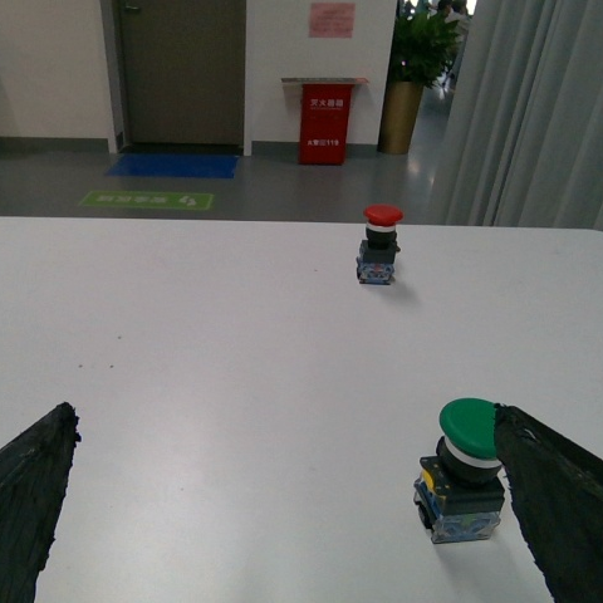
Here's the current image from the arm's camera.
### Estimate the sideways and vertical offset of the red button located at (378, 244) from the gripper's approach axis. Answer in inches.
right: 5.2 in and down: 4.9 in

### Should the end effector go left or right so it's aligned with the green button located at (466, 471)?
right

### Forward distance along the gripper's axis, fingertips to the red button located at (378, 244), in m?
0.386 m

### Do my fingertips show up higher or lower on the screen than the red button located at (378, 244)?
lower

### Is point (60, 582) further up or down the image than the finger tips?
down

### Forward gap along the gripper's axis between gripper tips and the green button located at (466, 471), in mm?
91 mm

